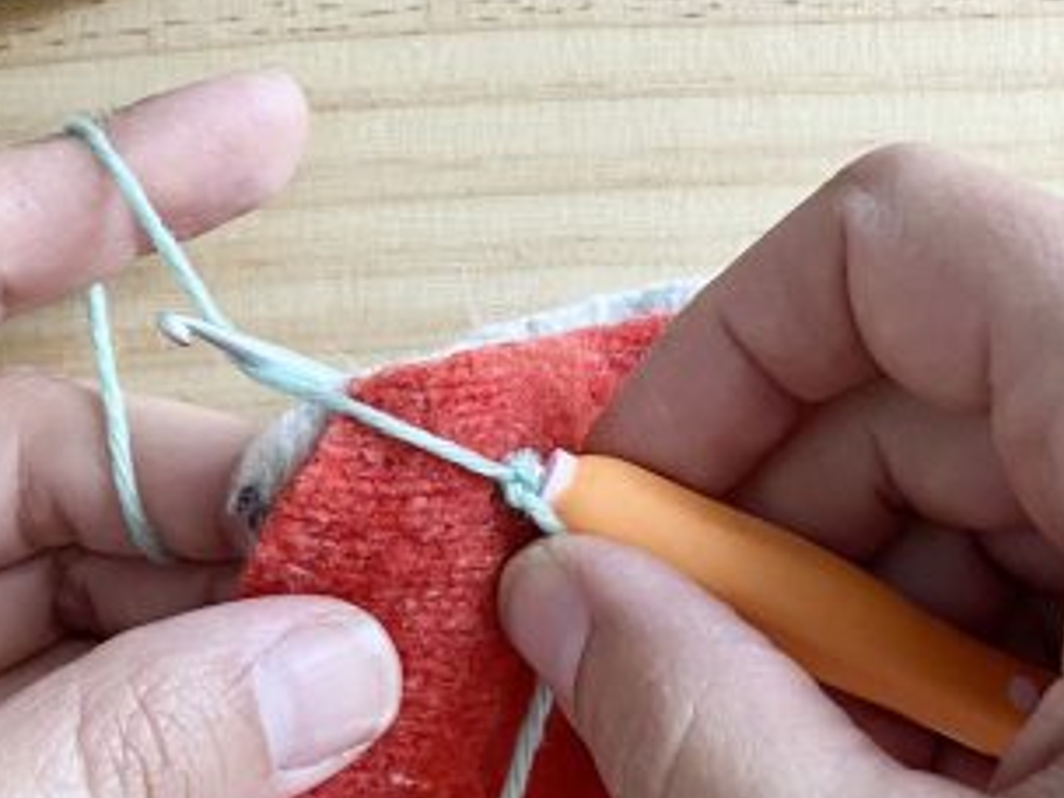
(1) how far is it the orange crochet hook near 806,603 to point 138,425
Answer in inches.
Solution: As the crow flies, the orange crochet hook near 806,603 to point 138,425 is 3.5 inches.
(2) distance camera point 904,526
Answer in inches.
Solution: Point 904,526 sits 14.4 inches from the camera.
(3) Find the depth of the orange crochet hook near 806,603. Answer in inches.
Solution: From the lens, the orange crochet hook near 806,603 is about 13.2 inches away.
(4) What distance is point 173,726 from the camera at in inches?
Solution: The estimated depth of point 173,726 from the camera is 13.0 inches.
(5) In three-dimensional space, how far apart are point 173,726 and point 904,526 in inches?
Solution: The distance separating point 173,726 and point 904,526 is roughly 3.5 inches.
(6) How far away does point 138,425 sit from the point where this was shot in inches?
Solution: The range from the camera to point 138,425 is 14.8 inches.
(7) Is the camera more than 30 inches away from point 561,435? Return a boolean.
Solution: False
